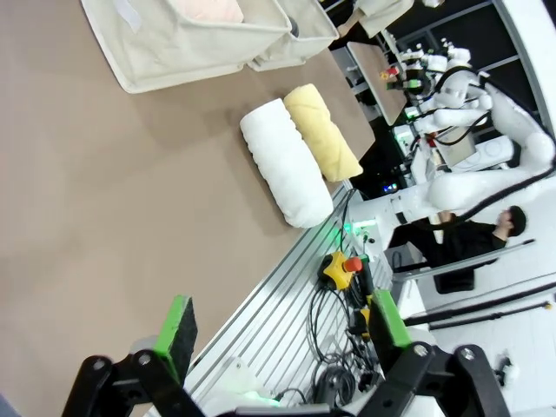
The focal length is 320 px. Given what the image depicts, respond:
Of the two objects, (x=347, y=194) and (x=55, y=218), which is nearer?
(x=55, y=218)

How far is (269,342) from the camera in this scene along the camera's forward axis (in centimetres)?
61.2

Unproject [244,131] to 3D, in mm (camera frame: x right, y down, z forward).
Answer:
(-53, -131, 492)

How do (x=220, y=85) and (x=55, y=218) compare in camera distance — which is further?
(x=220, y=85)

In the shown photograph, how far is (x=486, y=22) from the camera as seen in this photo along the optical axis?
2.758 metres

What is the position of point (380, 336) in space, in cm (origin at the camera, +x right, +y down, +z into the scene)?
(4.1, 4.9, 11.4)

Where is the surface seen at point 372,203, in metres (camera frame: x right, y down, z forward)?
(0.316, -0.032, 1.023)

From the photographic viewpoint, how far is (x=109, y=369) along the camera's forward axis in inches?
3.19

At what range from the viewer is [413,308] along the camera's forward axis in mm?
1192

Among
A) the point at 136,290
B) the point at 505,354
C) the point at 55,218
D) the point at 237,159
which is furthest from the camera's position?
the point at 505,354

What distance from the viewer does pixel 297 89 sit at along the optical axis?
0.599 meters

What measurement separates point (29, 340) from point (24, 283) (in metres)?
0.052

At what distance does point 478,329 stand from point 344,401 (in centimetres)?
204.1

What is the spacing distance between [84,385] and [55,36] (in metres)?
0.410

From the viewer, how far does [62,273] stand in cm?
24.5

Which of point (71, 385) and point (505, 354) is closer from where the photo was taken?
point (71, 385)

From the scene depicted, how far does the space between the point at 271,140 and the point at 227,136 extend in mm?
70

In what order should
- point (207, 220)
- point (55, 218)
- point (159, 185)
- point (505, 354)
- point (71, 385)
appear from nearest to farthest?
point (71, 385) → point (55, 218) → point (159, 185) → point (207, 220) → point (505, 354)

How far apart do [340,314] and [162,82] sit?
72.4 cm

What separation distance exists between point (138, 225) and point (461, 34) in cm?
428.4

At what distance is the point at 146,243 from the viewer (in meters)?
0.327

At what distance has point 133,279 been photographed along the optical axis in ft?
0.992

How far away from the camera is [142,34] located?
304mm
